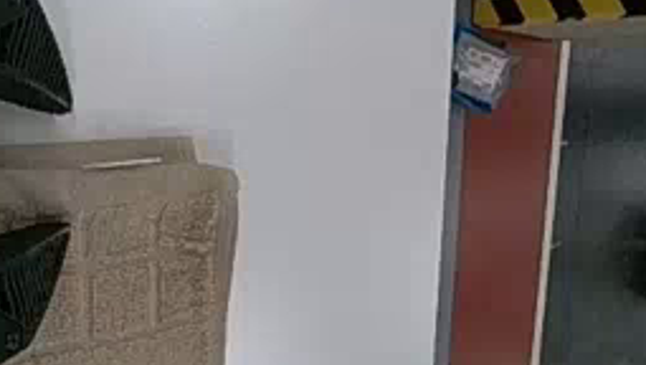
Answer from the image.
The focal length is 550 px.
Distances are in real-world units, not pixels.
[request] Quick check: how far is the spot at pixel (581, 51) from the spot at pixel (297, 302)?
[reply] Around 117.8 inches
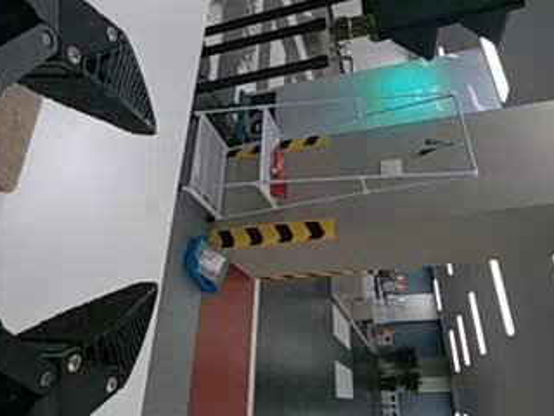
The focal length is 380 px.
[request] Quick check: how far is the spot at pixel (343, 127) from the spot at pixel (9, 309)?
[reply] Around 91.3 inches
